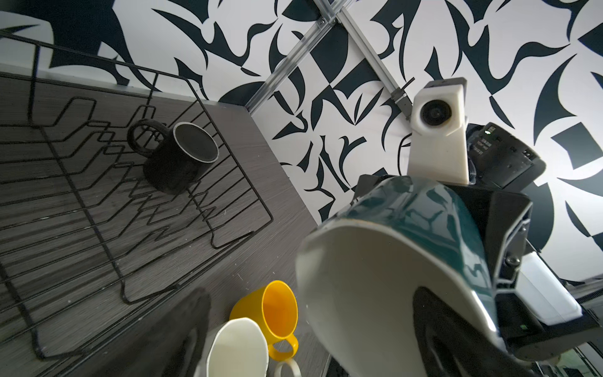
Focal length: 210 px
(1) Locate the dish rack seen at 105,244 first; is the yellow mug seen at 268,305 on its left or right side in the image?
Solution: Right.
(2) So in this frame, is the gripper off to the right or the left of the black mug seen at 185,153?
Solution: Right.
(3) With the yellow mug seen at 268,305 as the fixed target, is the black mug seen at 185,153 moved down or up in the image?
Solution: Down.
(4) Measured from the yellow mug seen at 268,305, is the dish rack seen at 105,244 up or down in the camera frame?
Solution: Up.
